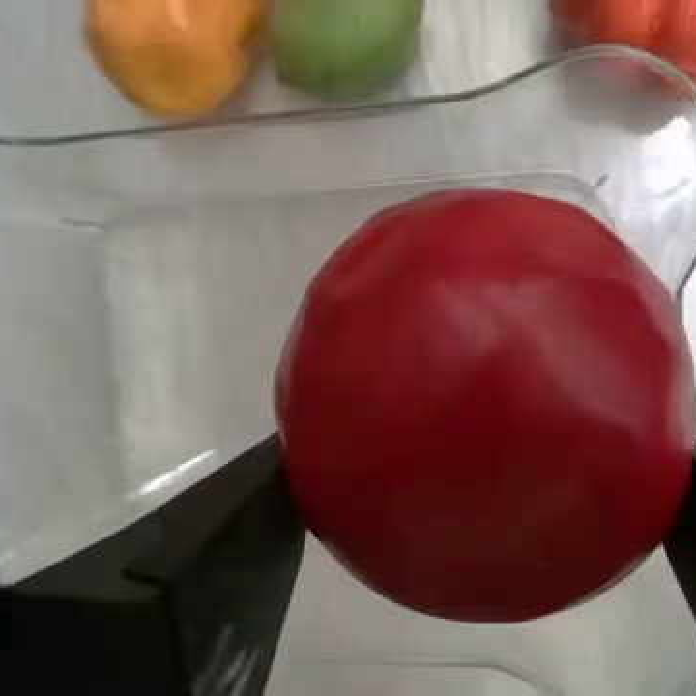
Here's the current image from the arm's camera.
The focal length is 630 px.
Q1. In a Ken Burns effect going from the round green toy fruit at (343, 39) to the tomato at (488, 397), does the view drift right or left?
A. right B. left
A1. A

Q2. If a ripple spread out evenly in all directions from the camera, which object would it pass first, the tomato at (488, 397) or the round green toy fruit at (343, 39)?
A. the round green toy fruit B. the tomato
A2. B

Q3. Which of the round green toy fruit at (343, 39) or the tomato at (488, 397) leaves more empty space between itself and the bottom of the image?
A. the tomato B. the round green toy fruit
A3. B

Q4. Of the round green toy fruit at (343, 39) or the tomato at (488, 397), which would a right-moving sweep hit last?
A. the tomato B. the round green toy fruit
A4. A

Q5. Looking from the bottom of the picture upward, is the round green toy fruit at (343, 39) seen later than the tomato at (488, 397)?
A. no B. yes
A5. B

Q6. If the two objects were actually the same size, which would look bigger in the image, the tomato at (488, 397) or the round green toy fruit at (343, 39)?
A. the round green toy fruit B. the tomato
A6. B

